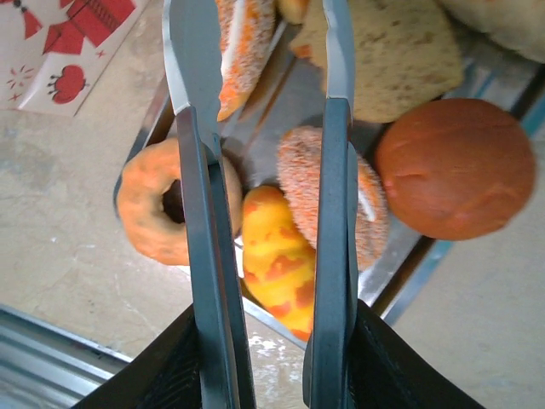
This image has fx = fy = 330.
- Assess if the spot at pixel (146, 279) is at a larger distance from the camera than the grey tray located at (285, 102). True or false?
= true
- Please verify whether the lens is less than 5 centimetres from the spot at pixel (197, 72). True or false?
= false
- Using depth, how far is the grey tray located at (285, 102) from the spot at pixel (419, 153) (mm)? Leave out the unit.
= 112
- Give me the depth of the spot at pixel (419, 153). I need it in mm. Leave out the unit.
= 202
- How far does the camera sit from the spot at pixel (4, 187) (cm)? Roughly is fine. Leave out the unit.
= 33
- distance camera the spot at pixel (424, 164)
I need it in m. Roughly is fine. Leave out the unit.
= 0.20
